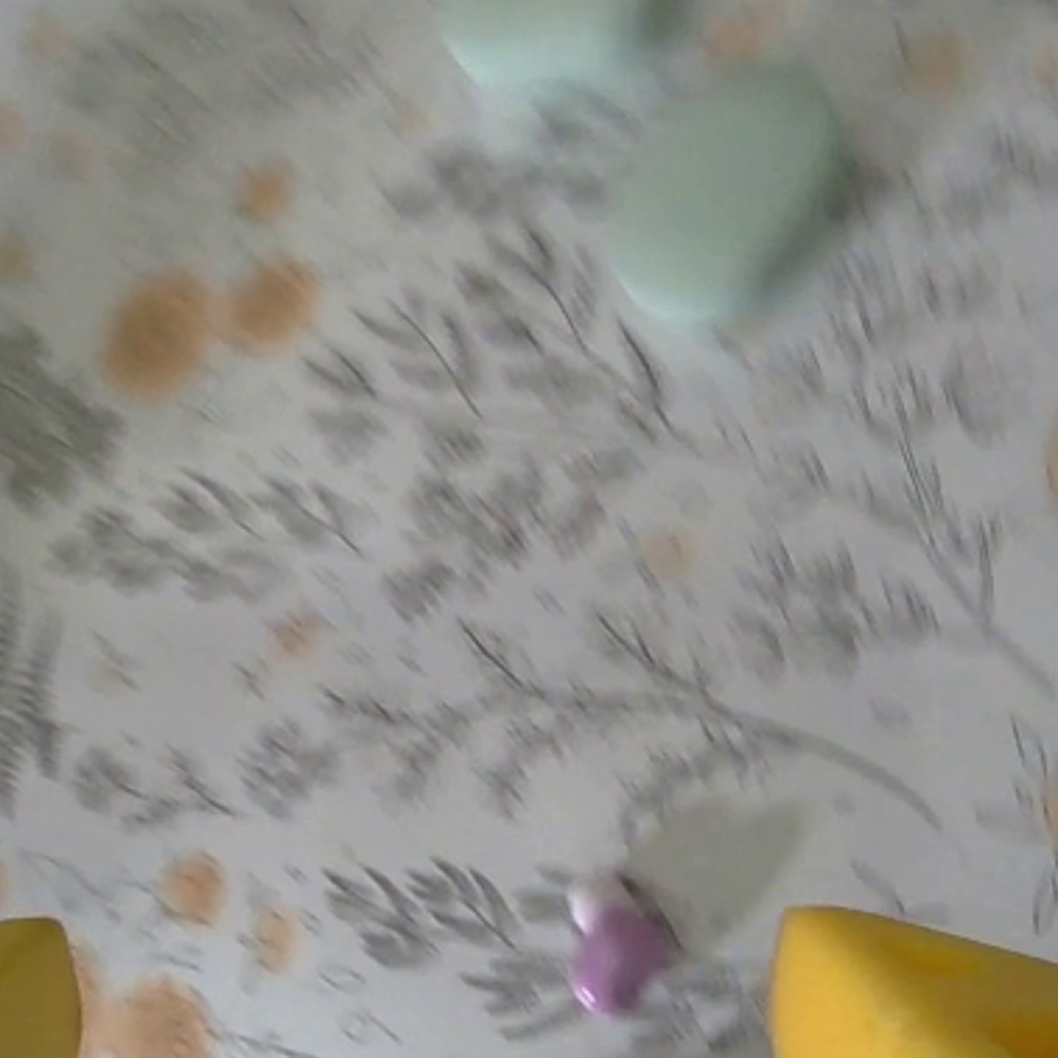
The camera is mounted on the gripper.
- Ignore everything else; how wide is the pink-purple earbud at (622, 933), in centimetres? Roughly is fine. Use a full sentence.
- The estimated width of the pink-purple earbud at (622, 933) is 2 cm.
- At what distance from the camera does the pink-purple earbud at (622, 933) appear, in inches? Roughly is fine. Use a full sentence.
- From the viewpoint of this photo, the pink-purple earbud at (622, 933) is 9 in away.
